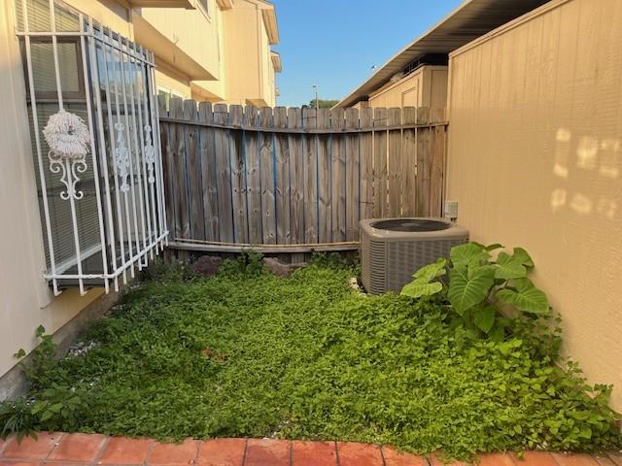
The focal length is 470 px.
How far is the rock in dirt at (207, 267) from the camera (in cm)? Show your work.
Opposite edges: (192, 264), (221, 264)
Physical size ≈ 32.0 cm
Apparent size = 221 - 192 = 29 px
Depth = focal length × physical size / apparent size = 470 × 32.0 / 29 = 518.6 cm
